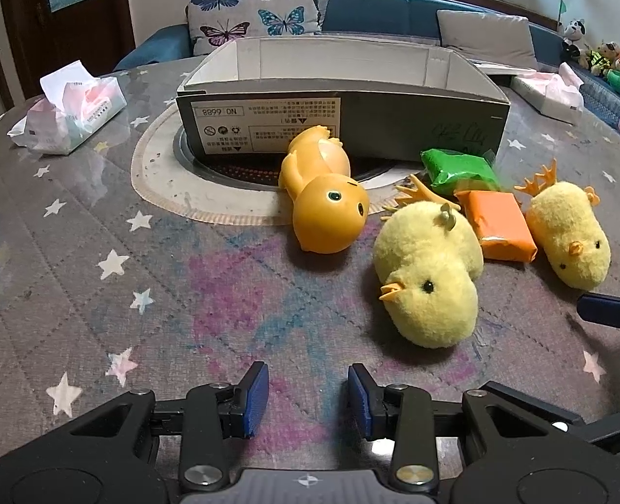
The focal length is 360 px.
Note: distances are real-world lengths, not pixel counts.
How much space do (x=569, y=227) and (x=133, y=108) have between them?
48.6 centimetres

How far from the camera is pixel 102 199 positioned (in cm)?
27.0

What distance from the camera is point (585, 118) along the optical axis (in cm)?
48.0

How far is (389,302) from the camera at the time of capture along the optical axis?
166 mm

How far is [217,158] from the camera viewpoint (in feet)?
1.02

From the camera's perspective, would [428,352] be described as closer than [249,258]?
Yes

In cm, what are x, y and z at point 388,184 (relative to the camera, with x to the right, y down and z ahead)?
(6.3, -5.5, 28.5)

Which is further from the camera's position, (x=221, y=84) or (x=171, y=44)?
(x=171, y=44)

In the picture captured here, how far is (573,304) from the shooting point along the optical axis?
198 mm

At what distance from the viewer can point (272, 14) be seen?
136.2 cm

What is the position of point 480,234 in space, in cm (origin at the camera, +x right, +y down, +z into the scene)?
(11.0, -1.3, 21.6)

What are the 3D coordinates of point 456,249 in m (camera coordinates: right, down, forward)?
(0.071, -0.002, 0.165)

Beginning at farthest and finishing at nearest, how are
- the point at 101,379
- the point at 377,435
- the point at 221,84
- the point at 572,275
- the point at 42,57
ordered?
the point at 42,57 → the point at 221,84 → the point at 572,275 → the point at 101,379 → the point at 377,435

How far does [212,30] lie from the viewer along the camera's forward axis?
134.7cm

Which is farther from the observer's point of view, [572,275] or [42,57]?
[42,57]

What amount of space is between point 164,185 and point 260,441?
0.715 feet

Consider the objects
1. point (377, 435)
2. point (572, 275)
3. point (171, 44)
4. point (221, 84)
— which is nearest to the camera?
point (377, 435)

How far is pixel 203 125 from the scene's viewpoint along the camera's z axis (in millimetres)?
281

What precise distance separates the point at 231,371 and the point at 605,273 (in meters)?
0.24

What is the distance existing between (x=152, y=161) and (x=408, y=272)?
0.26 metres

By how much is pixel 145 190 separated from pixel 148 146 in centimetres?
8.5

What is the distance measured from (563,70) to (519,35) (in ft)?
5.35

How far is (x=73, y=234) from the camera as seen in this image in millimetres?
240
